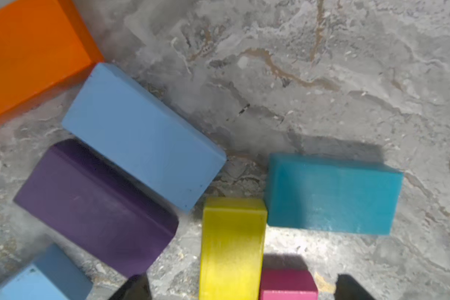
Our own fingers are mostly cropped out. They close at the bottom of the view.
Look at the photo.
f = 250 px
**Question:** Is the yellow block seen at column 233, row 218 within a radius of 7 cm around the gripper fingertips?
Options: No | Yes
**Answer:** Yes

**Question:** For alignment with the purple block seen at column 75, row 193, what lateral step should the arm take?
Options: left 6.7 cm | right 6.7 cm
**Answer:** left 6.7 cm

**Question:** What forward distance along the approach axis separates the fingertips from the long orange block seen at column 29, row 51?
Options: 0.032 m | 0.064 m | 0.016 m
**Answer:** 0.032 m

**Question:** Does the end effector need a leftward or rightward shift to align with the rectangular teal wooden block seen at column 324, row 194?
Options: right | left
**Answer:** right

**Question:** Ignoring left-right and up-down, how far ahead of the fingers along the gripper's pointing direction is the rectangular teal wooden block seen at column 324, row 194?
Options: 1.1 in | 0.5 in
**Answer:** 1.1 in

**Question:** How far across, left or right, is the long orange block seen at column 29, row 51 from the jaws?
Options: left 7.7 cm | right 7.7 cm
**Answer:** left 7.7 cm

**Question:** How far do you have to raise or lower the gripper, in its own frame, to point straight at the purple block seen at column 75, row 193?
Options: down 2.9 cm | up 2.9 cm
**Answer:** up 2.9 cm

